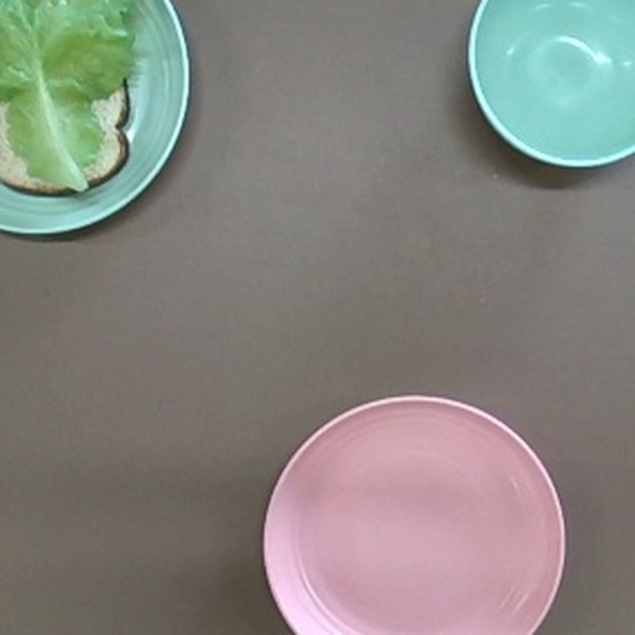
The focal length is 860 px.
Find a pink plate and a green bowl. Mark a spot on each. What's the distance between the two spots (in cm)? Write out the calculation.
Pink plate: at (416, 513), depth ≈ 58.9 cm
Green bowl: at (578, 41), depth ≈ 55.4 cm
Offset across the image ≈ 32.7 cm
Depth offset = 58.9 − 55.4 = 3.5 cm
Straight-line distance = √(offset across the image² + depth offset²) = √(32.7² + 3.5²) = 32.9 cm
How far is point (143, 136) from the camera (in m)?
0.57
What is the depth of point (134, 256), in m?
0.58
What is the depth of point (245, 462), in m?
0.59
